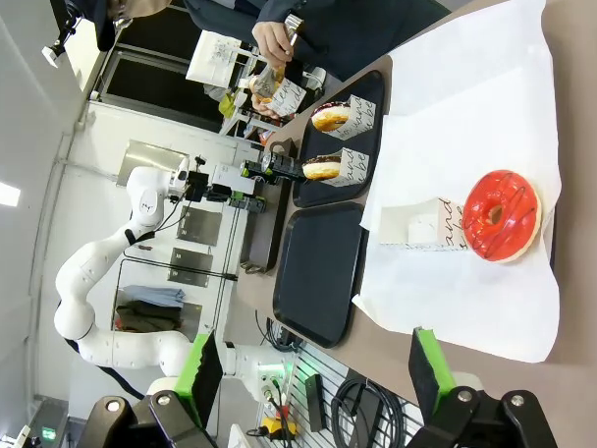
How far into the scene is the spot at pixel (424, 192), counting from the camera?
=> approximately 440mm
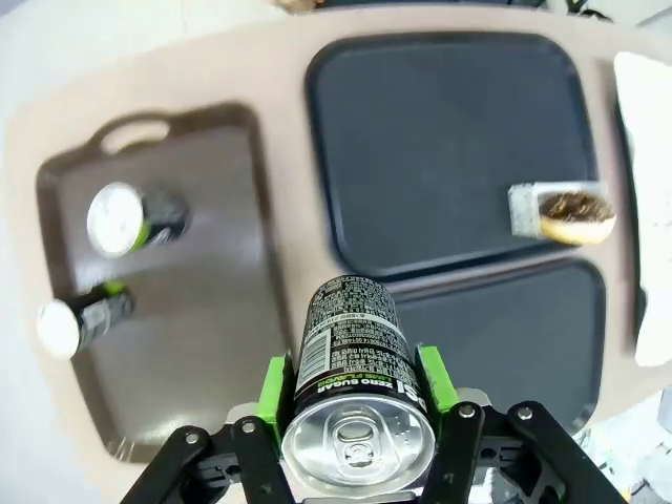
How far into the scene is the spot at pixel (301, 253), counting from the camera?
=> approximately 393mm
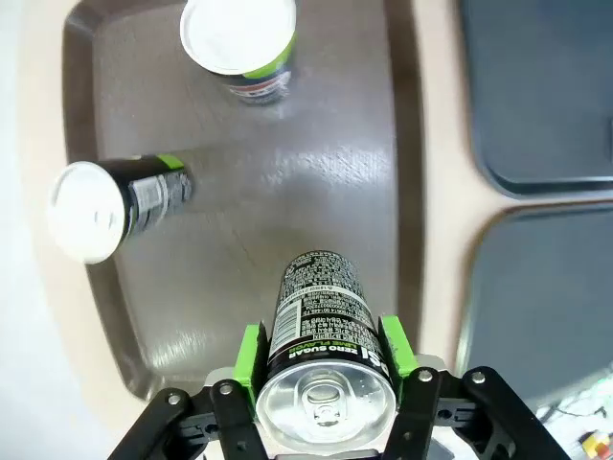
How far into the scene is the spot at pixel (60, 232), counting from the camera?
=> approximately 158mm
